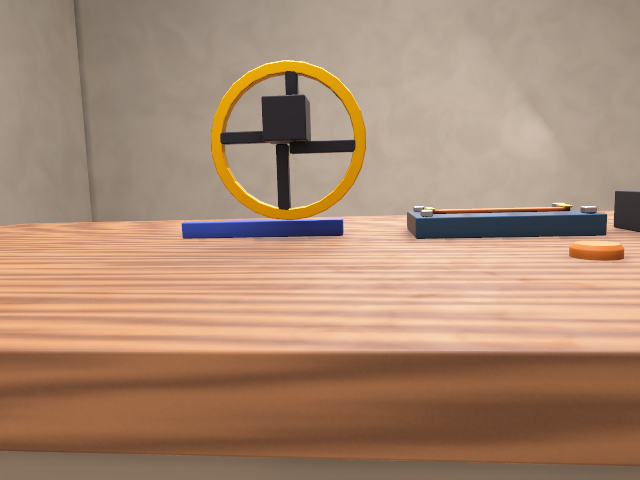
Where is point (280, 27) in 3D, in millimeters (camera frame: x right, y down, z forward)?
(-372, -2002, 4563)

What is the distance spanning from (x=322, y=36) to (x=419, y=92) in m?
1.049

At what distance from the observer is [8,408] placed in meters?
0.224

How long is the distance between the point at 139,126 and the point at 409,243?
4787mm

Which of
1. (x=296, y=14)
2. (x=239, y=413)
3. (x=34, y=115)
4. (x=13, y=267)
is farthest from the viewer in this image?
(x=296, y=14)

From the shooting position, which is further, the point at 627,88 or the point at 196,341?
the point at 627,88

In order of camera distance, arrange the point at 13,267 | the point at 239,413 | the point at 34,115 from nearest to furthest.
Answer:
the point at 239,413 → the point at 13,267 → the point at 34,115

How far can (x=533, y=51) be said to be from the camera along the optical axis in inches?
172.80

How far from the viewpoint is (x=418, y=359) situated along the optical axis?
20.4 cm

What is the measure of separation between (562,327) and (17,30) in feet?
15.794

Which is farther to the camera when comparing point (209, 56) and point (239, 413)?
point (209, 56)

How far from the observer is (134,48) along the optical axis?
4.710 m

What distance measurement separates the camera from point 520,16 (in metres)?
4.363

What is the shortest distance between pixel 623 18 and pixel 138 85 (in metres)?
4.514

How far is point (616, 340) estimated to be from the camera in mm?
210

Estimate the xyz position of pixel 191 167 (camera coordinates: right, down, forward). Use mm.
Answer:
(-1274, -719, 4802)

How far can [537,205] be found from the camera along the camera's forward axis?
454.8cm

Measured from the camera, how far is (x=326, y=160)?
467.4cm

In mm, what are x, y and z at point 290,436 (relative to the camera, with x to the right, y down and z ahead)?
(-13, 86, 213)

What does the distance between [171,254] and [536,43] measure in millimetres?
4756

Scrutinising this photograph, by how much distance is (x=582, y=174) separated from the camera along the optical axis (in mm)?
4479

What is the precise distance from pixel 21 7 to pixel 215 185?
2.132 m

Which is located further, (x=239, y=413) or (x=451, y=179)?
(x=451, y=179)
